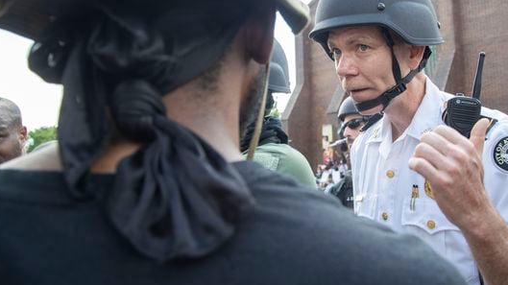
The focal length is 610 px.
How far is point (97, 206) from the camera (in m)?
0.645
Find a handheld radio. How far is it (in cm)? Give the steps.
Location: (466, 106)
Edge pixels: (456, 130), (484, 53)
Apparent size = sqrt((484 - 456)**2 + (130 - 53)**2) = 82 px
True size ~ 15.2 cm
Depth = focal length * true size / apparent size = 610 * 15.2 / 82 = 113.1 cm
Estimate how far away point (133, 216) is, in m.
0.616
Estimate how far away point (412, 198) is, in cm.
127.5
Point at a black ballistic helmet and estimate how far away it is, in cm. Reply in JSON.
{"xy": [382, 11], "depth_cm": 144.1}
